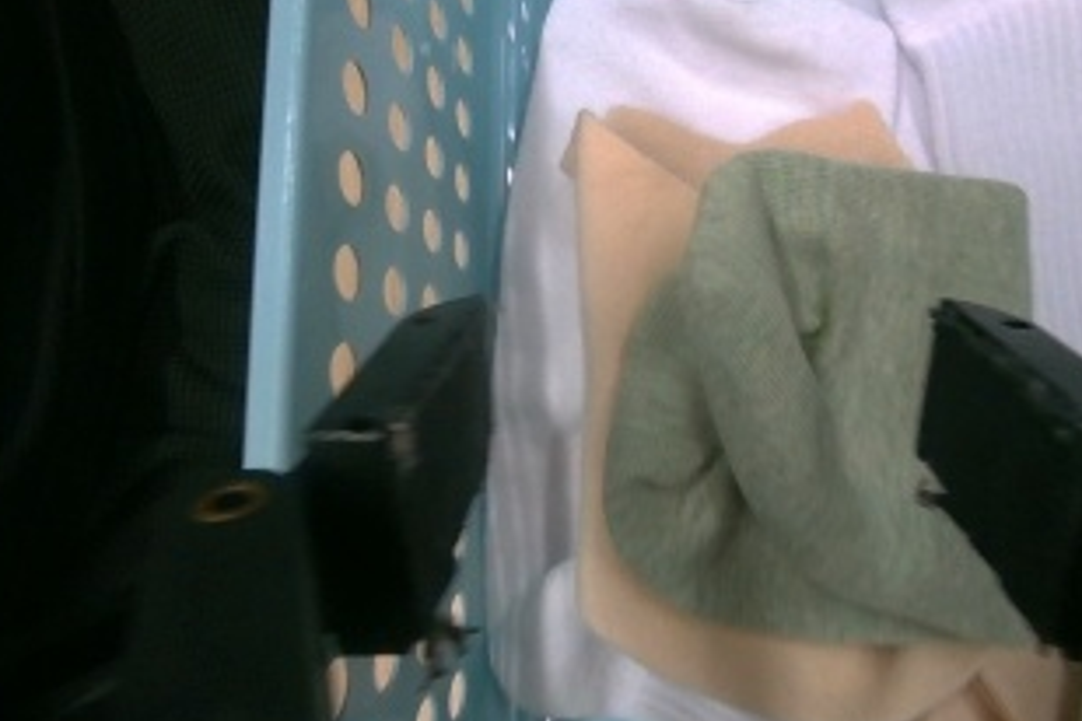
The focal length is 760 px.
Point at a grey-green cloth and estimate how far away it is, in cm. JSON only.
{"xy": [772, 523], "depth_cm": 12.6}
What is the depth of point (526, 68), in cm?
18.8
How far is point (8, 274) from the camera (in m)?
0.193
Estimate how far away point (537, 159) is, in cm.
16.9
